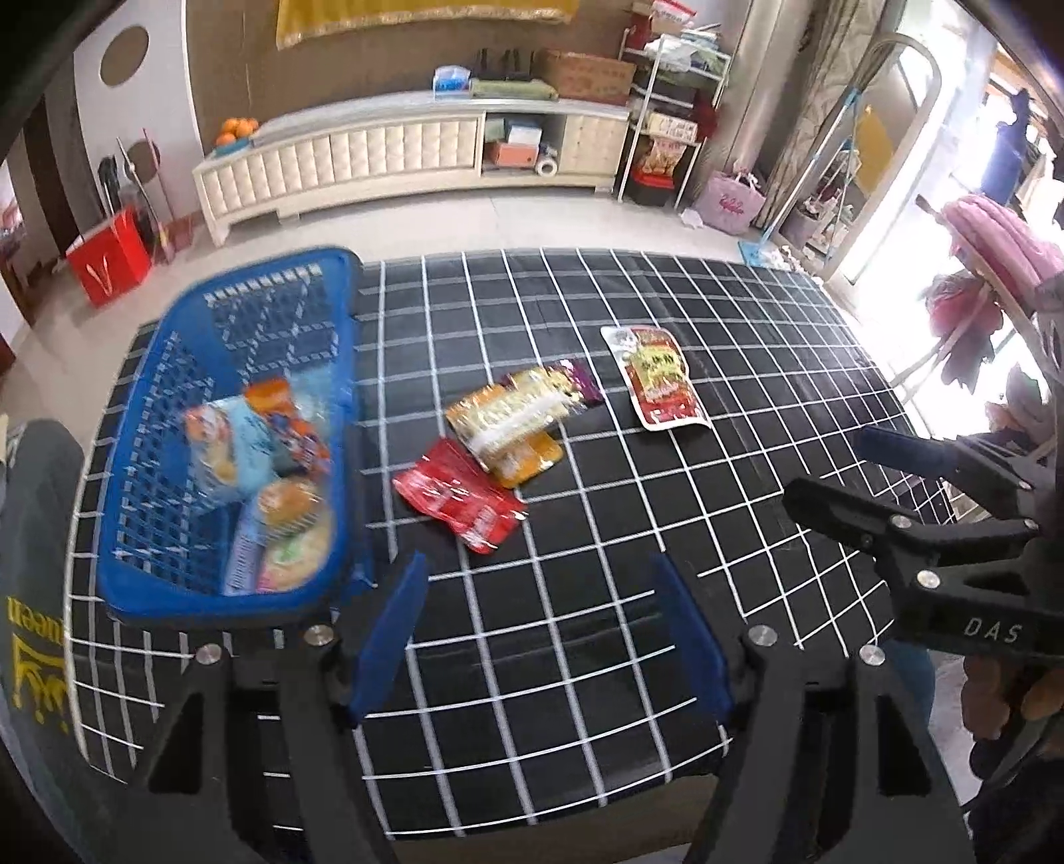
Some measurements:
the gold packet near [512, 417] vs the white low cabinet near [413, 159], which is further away The white low cabinet.
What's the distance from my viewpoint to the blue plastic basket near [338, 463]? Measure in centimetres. 17.0 centimetres.
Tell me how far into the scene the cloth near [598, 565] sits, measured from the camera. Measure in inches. 11.4 inches.
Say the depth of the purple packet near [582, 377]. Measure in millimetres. 371 millimetres.
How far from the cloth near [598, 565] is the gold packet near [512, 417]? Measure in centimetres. 13.1 centimetres.
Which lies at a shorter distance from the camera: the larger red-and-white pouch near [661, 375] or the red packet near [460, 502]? The red packet.
